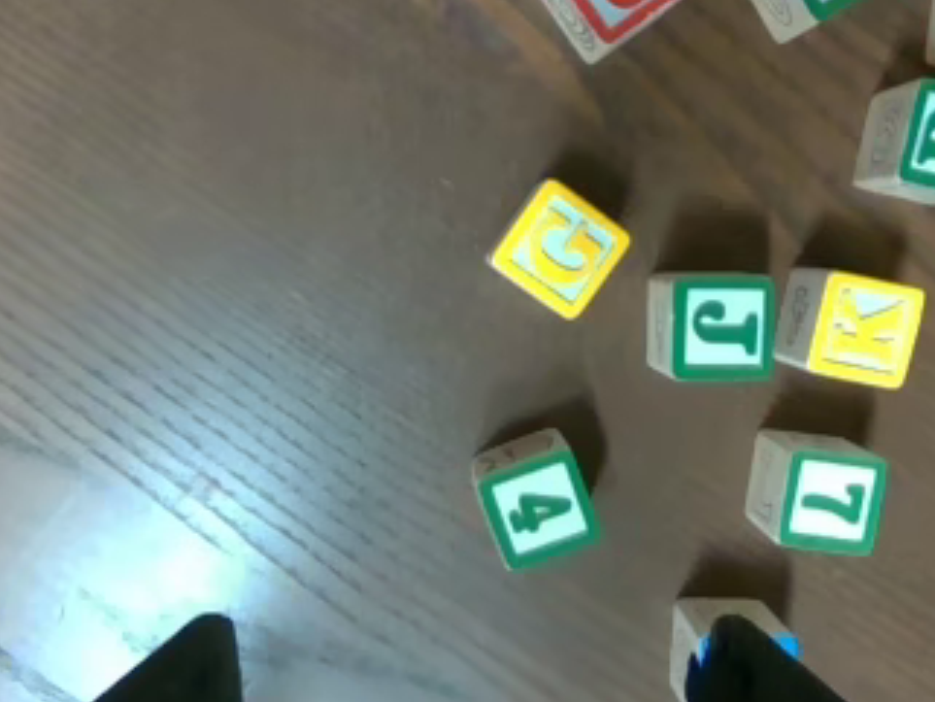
gripper lateral delta to the yellow block at pixel (560, 249) ... Right 28 mm.
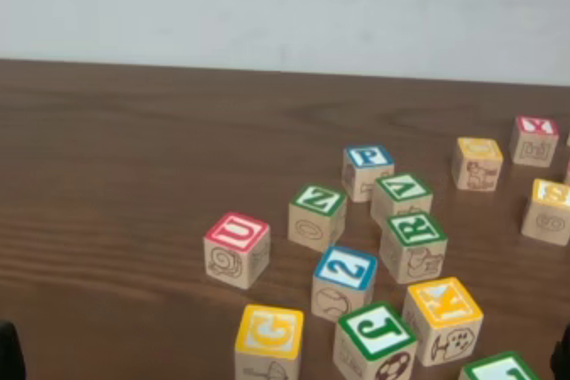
gripper lateral delta to the yellow block at pixel (271, 326) ... Left 6 mm.
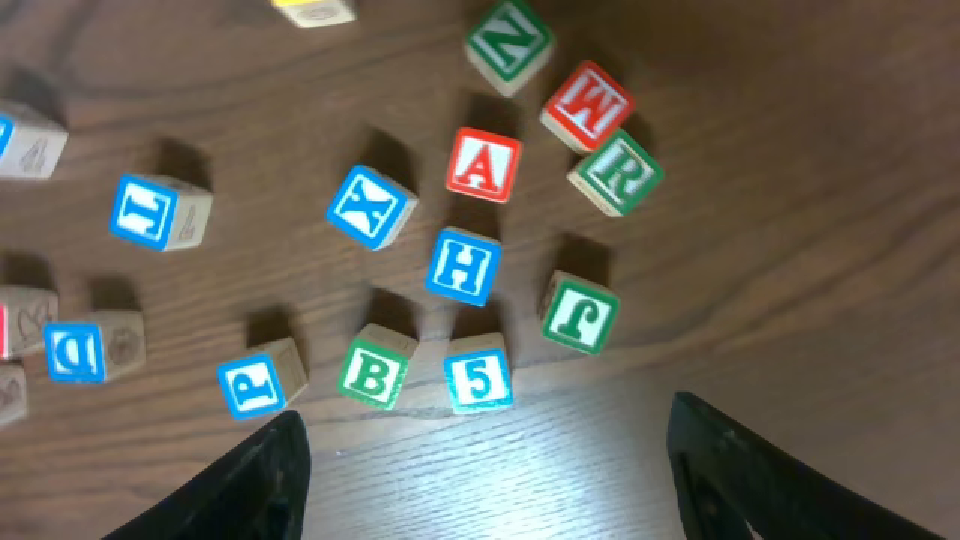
gripper lateral delta to the blue-topped block at pixel (461, 275) ... Left 8 mm.
